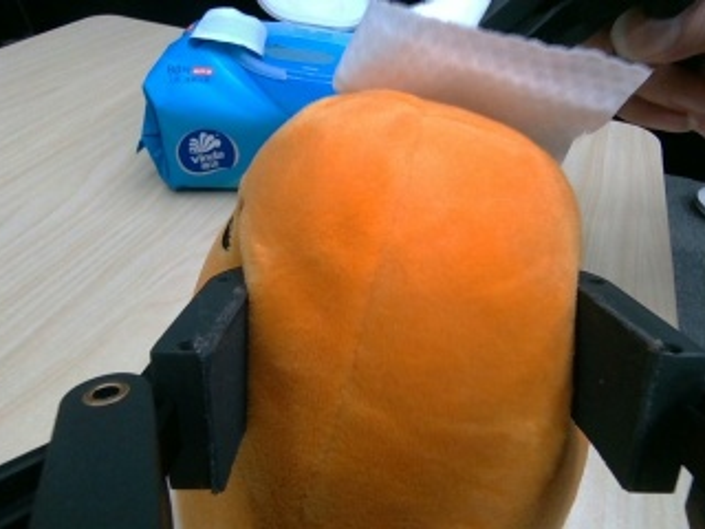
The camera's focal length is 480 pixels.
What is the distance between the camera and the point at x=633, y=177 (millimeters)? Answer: 338
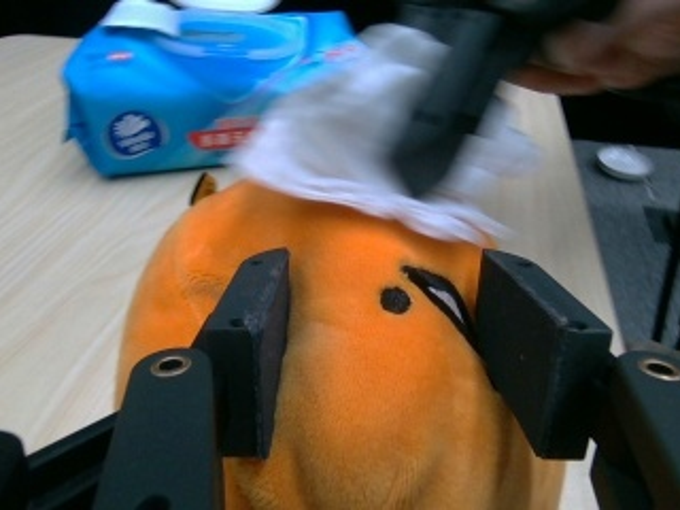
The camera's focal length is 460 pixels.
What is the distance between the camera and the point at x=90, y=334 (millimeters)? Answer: 205
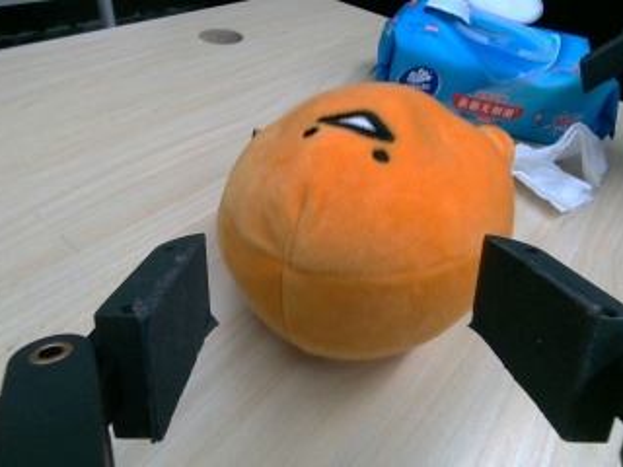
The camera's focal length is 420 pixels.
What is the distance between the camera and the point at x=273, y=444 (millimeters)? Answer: 167
